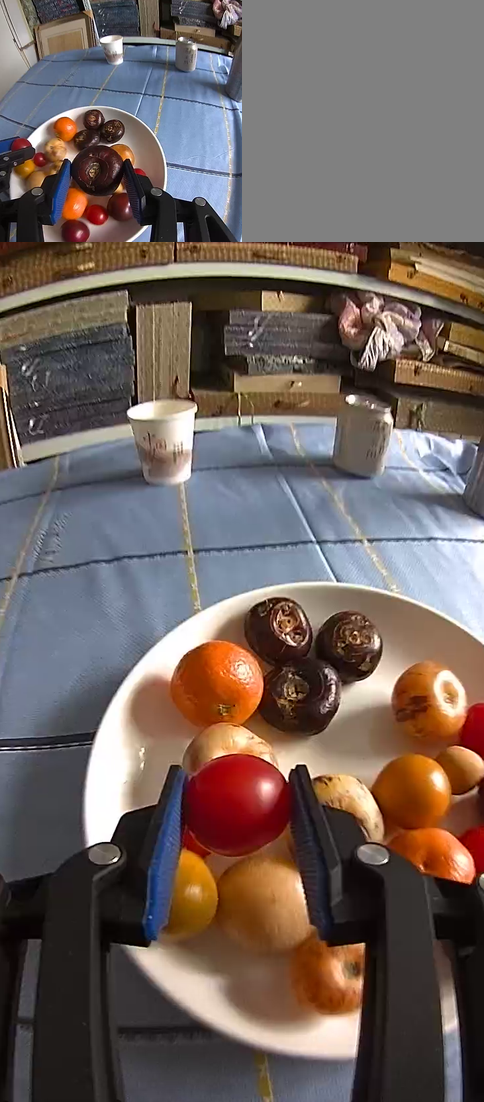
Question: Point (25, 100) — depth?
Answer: 16.1 inches

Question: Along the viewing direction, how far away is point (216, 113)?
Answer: 11.7 inches

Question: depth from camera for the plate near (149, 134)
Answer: 9.5 inches

